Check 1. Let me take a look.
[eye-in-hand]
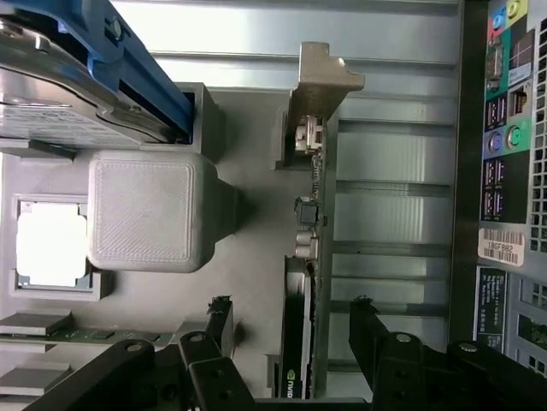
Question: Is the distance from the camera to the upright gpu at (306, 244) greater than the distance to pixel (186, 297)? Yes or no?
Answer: no

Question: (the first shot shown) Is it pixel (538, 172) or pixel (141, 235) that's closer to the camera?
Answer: pixel (141, 235)

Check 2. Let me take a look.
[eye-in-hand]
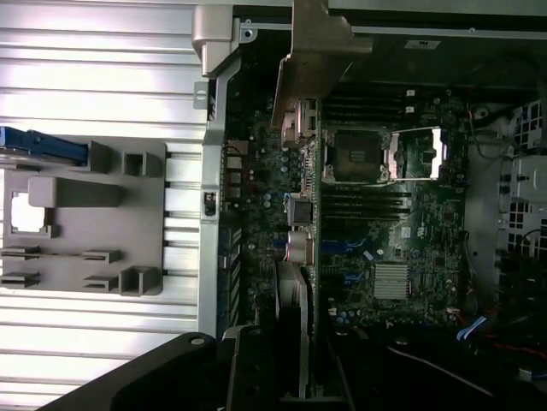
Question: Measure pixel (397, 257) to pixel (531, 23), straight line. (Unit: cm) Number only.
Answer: 27.1

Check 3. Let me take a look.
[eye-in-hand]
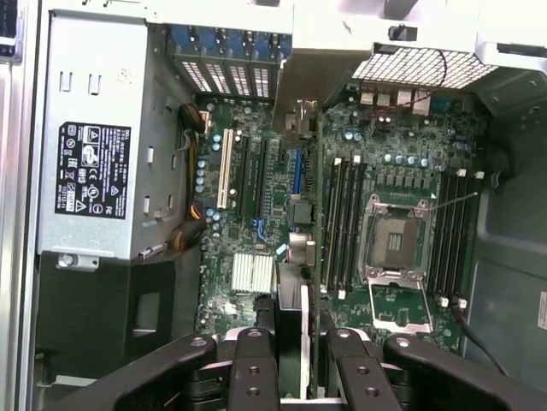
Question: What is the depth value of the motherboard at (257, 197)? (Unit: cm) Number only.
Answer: 37.6

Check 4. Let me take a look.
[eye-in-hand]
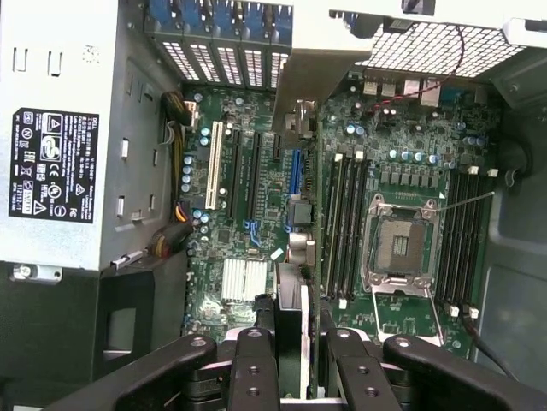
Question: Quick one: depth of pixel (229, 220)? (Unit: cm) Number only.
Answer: 34.2

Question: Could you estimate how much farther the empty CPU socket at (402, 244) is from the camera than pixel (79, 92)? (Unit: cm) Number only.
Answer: 15.2

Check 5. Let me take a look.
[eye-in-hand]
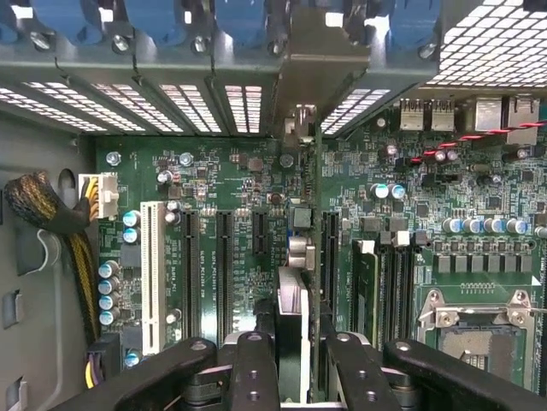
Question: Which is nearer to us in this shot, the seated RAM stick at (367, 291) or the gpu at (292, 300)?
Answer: gpu

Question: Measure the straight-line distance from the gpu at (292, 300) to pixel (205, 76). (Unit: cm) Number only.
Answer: 8.2

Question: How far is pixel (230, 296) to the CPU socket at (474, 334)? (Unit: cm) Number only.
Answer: 15.3

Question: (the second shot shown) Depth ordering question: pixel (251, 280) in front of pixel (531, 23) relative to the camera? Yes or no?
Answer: no

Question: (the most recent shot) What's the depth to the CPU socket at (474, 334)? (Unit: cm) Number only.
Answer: 20.6

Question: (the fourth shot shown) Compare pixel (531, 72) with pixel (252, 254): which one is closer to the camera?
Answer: pixel (531, 72)

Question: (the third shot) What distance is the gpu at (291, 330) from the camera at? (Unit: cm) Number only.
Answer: 11.9

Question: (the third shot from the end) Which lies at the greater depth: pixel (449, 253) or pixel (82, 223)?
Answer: pixel (449, 253)

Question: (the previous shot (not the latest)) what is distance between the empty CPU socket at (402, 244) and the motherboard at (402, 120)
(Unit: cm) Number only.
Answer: 12.7

